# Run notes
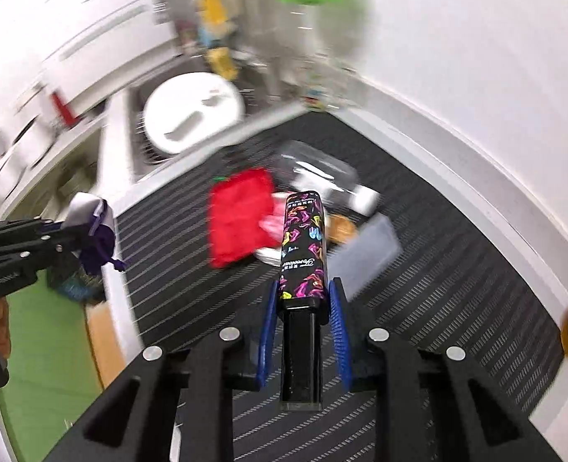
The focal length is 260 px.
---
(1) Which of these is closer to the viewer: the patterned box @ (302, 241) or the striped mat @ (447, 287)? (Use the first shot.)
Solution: the patterned box
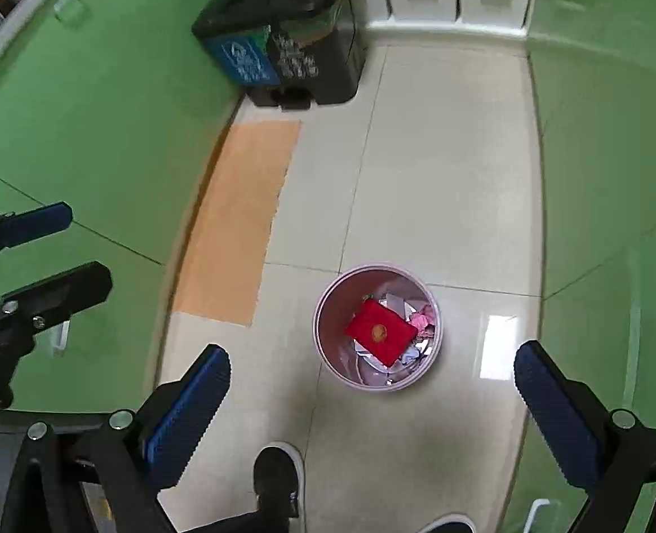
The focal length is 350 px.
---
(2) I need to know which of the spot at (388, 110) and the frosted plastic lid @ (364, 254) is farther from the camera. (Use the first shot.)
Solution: the spot at (388, 110)
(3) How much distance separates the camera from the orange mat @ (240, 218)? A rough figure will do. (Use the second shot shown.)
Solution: roughly 0.93 m
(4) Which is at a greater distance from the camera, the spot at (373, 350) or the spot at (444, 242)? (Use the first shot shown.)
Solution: the spot at (444, 242)
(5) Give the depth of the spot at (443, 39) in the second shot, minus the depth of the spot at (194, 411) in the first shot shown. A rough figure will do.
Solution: 0.82 m
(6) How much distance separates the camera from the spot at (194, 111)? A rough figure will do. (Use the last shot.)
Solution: roughly 0.86 m
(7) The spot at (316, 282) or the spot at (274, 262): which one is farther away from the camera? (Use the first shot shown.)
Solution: the spot at (274, 262)
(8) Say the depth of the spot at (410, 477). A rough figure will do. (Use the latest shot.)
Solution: roughly 0.63 m
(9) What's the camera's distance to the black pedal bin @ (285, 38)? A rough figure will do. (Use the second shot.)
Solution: roughly 0.70 m
